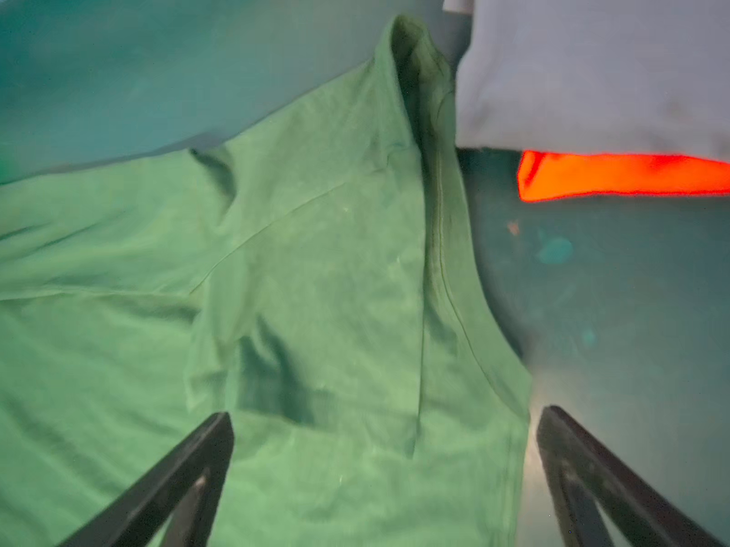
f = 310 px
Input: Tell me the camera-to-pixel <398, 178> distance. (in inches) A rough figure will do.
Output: 8 inches
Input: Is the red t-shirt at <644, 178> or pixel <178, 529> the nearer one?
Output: pixel <178, 529>
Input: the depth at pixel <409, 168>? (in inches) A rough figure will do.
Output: 8 inches
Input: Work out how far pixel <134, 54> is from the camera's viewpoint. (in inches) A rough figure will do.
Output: 11 inches
